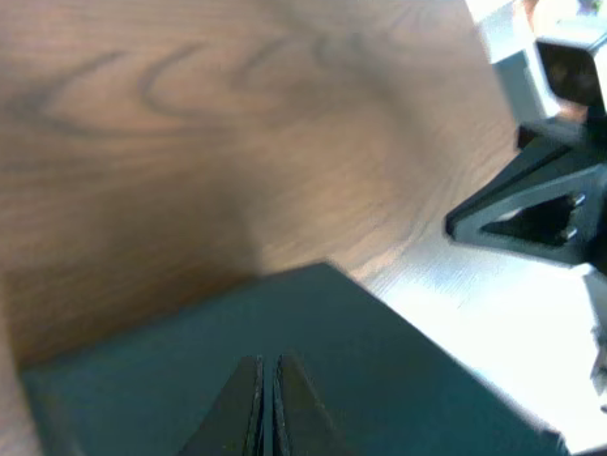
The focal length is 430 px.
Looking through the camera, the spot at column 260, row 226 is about 15.5 in away.
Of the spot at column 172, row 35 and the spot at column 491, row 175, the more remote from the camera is the spot at column 491, row 175.
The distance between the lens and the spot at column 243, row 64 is 16.6 in.
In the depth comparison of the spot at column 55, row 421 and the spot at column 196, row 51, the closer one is the spot at column 55, row 421.
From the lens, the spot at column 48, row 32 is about 11.5 in away.
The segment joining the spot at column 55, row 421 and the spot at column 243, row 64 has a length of 13.8 in.
